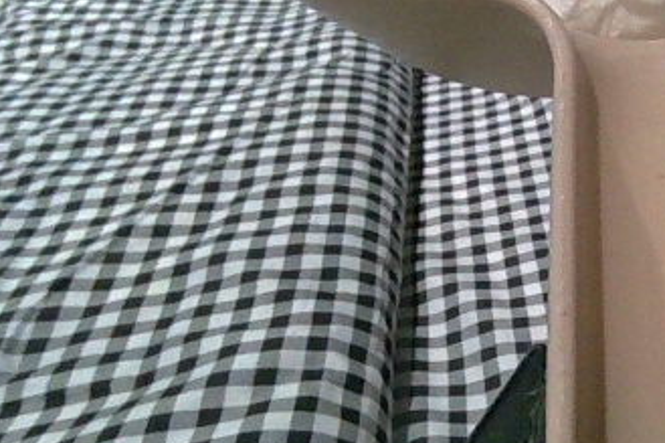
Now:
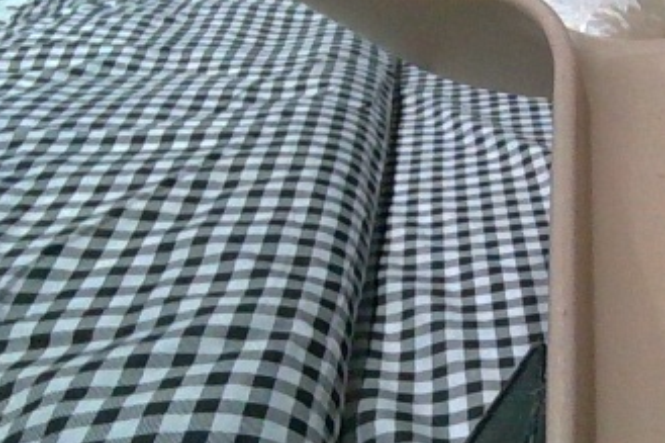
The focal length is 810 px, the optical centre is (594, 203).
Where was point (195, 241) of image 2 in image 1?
[212, 260]
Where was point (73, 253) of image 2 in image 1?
[83, 286]
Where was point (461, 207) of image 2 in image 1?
[499, 176]
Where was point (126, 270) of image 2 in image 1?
[141, 301]
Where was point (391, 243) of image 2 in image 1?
[426, 227]
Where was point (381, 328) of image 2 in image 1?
[424, 333]
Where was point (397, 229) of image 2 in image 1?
[431, 209]
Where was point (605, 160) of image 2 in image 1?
moved
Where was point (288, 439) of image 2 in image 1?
out of view
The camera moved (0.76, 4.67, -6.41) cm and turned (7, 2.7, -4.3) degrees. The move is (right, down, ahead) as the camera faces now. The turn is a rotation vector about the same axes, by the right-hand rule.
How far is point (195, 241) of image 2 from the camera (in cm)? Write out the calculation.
Match in image 1: (212, 260)
Lens distortion: small
Without the rotation = (212, 260) rotated by (-7, -2.7, 4.3) degrees = (151, 332)
Shift in y = 332 - 241 = 91 px
Pixels from centre = 332 - 203 = 129 px
Depth = (focal length · move down - pixels from centre · move ahead) / shift = (810 · 4.67 - 129 · (-6.41)) / 91 = (3782.7 - (-826.89)) / 91 = 4609.59 / 91 = 50.7 cm
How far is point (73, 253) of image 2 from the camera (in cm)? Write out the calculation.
Match in image 1: (83, 286)
Lens distortion: small
Without the rotation = (83, 286) rotated by (-7, -2.7, 4.3) degrees = (9, 350)
Shift in y = 350 - 253 = 97 px
Pixels from centre = 350 - 203 = 147 px
Depth = (focal length · move down - pixels from centre · move ahead) / shift = (810 · 4.67 - 147 · (-6.41)) / 97 = (3782.7 - (-942.27)) / 97 = 4724.97 / 97 = 48.7 cm
